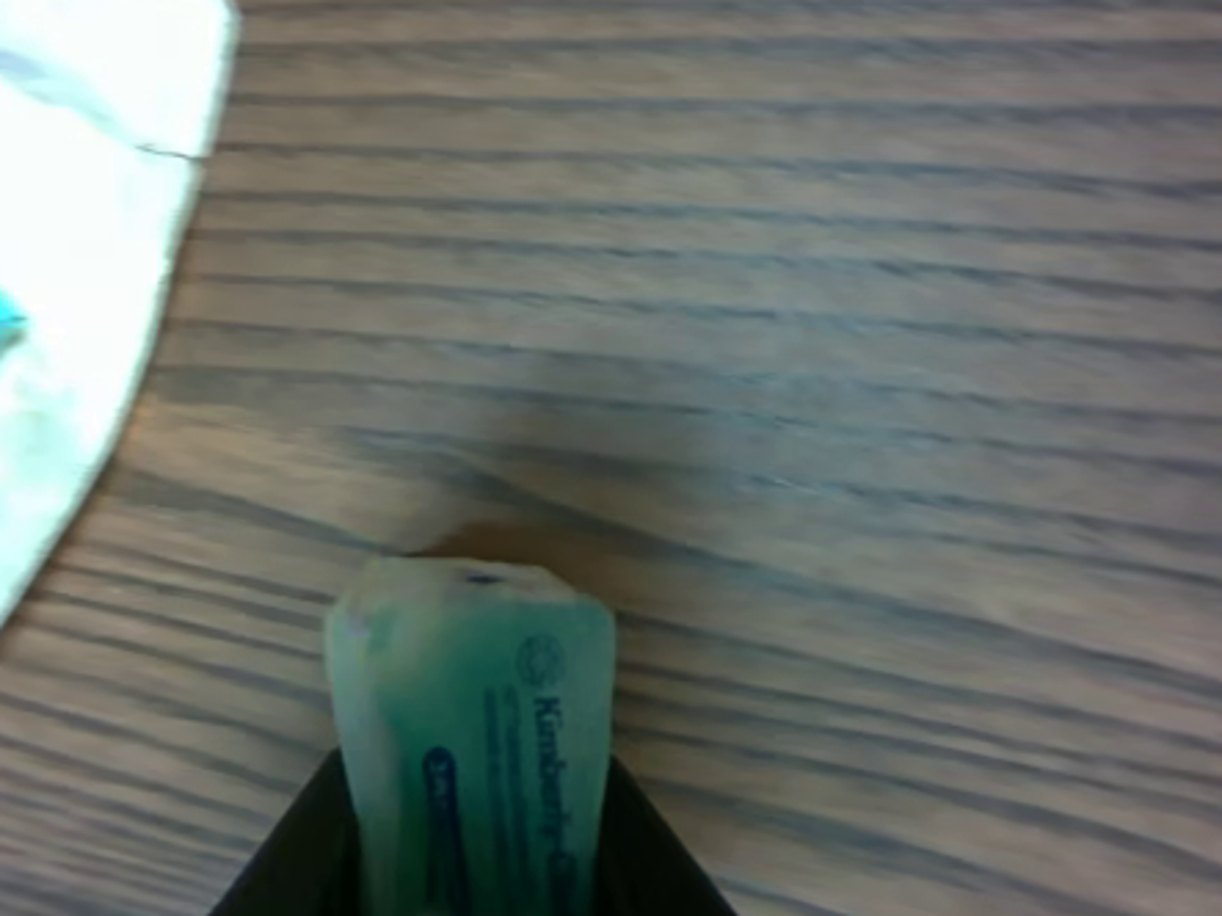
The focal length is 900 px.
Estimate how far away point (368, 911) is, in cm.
7.5
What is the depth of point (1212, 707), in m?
0.113
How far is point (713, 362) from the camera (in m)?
0.123
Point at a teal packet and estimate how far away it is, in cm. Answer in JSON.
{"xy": [470, 649], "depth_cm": 7.4}
